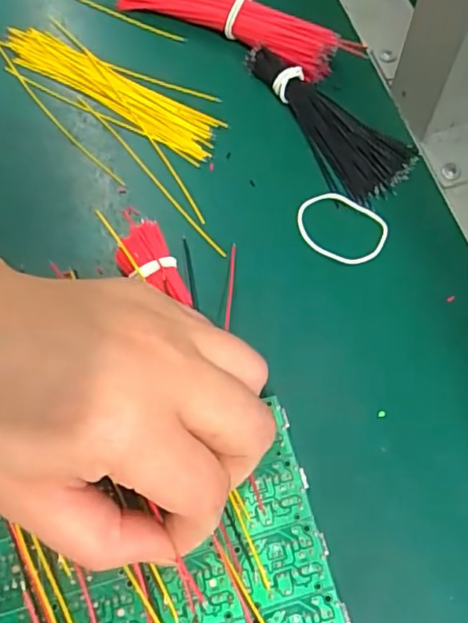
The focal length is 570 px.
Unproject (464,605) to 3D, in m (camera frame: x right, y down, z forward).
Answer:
(0.091, 0.116, 0.219)

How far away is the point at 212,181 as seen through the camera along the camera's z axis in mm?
297

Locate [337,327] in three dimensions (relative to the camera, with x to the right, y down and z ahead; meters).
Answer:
(0.049, 0.007, 0.263)

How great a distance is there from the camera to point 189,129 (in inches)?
12.16

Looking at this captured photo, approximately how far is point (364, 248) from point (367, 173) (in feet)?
0.142

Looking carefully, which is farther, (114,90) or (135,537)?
(114,90)

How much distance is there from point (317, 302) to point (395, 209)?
66 millimetres

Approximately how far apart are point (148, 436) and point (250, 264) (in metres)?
0.131

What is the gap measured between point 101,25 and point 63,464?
11.34 inches

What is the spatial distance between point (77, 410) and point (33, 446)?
1.7 cm

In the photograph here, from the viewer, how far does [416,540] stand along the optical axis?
230 millimetres

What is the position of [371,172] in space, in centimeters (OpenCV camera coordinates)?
(7.1, -7.2, 29.2)

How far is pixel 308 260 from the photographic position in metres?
0.278

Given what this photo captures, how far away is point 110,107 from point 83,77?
1.04 inches

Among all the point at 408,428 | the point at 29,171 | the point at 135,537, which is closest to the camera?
the point at 135,537

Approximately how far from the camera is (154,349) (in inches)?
7.16

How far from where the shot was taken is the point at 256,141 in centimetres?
30.5

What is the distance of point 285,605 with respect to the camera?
0.210 meters

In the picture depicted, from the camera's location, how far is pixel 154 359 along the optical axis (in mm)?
180

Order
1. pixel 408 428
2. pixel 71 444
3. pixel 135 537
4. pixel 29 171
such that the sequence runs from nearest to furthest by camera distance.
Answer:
pixel 71 444
pixel 135 537
pixel 408 428
pixel 29 171

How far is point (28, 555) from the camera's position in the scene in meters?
0.217

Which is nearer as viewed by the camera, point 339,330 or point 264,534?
point 264,534

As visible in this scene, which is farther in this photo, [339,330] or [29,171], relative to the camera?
[29,171]
